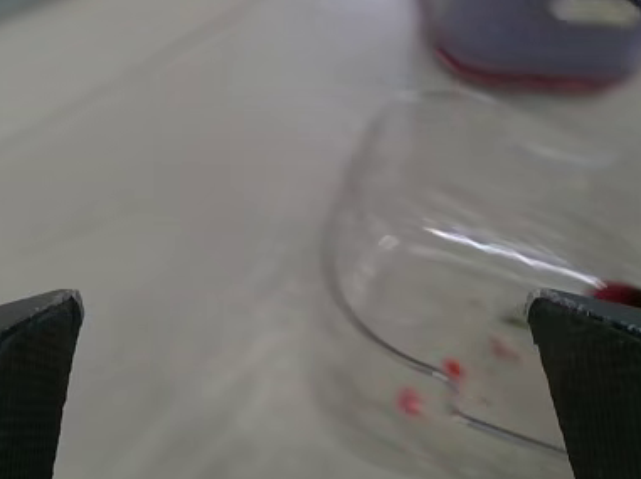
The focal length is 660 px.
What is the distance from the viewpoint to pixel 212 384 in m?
0.255

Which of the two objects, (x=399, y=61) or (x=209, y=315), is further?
(x=399, y=61)

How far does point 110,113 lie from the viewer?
1.196 feet

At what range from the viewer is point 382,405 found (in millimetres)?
261

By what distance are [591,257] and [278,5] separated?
278 mm

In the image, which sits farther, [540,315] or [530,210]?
[530,210]

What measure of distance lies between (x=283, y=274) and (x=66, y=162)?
13.1 cm

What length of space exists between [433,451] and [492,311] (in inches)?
3.17

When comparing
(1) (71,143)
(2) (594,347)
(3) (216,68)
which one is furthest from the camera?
(3) (216,68)

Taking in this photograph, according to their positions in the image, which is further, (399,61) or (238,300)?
(399,61)

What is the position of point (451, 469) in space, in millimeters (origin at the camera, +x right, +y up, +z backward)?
(48, -85, -248)

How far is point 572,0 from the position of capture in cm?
39.9

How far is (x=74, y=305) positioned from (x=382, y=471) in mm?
178

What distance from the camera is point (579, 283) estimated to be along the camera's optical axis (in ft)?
1.082

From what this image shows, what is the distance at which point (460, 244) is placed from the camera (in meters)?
0.335

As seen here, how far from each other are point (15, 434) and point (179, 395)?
0.603ft

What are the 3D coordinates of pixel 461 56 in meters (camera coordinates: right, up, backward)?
(0.089, 0.117, -0.439)

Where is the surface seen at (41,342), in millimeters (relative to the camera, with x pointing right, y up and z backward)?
(-35, -13, -79)

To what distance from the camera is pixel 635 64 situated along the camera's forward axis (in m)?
0.465

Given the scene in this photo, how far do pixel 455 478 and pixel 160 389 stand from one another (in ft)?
0.376

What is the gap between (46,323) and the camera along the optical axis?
8.1cm

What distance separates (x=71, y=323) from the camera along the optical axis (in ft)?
0.299

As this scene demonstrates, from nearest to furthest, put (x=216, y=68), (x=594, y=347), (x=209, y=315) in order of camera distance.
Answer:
(x=594, y=347) → (x=209, y=315) → (x=216, y=68)
